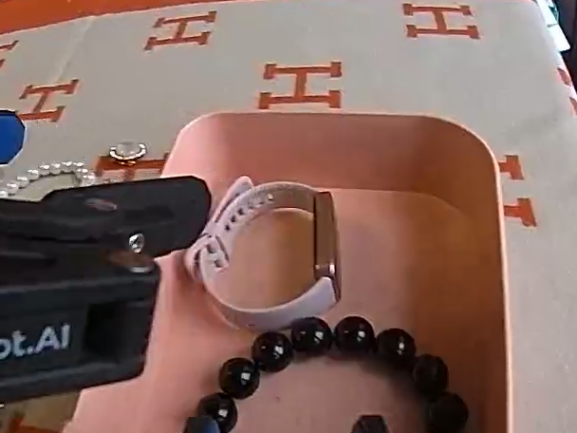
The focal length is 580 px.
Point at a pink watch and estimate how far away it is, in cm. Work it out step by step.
Position in the image: (251, 198)
Endpoints: (184, 258), (337, 247)
Size in pixels = sqrt((337 - 184)^2 + (258 - 247)^2) = 153 px
Real size: about 6.2 cm
Depth = focal length * real size / size in pixels = 580 * 6.2 / 153 = 23.5 cm
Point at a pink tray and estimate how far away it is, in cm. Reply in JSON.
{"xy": [415, 186], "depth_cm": 24.5}
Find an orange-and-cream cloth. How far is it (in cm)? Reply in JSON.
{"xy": [125, 40], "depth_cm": 37.9}
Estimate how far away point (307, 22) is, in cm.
35.6
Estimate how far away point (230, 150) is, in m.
0.25
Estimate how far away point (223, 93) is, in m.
0.32
